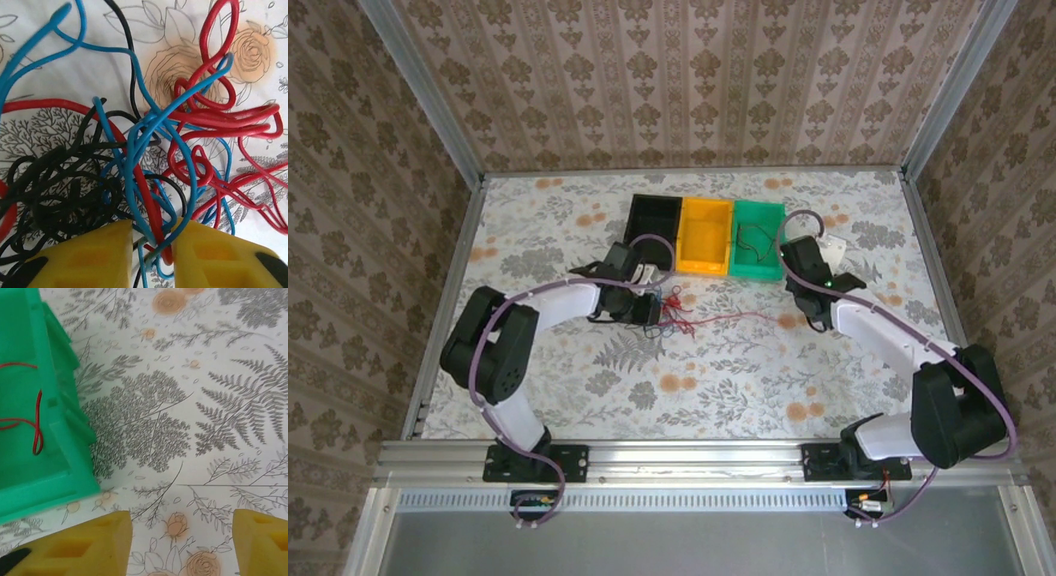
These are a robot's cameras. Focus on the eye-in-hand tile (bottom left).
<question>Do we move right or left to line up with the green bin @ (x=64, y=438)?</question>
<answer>left</answer>
